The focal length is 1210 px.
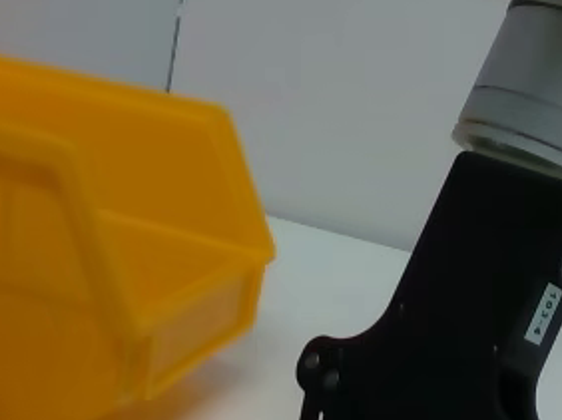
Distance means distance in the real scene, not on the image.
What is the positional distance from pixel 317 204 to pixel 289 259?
118 millimetres

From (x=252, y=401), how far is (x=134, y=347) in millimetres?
117

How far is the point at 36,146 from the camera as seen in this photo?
416 millimetres

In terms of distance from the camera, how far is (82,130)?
561 millimetres

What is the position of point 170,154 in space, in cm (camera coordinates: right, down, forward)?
(-5.0, -2.5, 54.7)

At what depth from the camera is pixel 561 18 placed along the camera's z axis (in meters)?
0.327

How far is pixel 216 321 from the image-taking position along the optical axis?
0.500 meters

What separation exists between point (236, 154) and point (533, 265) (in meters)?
0.236

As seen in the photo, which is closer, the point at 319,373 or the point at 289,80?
the point at 319,373

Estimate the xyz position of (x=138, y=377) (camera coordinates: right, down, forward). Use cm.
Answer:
(-5.1, 6.0, 43.6)

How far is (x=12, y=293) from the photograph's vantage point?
0.439m

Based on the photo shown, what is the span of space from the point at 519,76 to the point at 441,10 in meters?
0.508

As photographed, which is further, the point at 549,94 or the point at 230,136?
the point at 230,136

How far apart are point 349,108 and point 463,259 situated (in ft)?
1.754

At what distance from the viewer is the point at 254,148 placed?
891mm

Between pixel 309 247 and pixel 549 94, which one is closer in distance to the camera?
pixel 549 94

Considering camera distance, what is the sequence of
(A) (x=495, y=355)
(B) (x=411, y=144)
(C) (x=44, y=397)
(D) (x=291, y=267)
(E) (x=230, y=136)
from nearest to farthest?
1. (A) (x=495, y=355)
2. (C) (x=44, y=397)
3. (E) (x=230, y=136)
4. (D) (x=291, y=267)
5. (B) (x=411, y=144)

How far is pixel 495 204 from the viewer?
1.086 ft

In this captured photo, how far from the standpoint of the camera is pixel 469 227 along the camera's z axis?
1.096 feet

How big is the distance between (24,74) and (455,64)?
1.167 feet

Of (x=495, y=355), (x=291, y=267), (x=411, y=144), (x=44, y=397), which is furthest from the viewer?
(x=411, y=144)

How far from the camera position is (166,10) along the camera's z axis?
88.5 cm

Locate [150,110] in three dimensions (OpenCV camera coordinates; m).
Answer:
(-0.059, -0.045, 0.547)
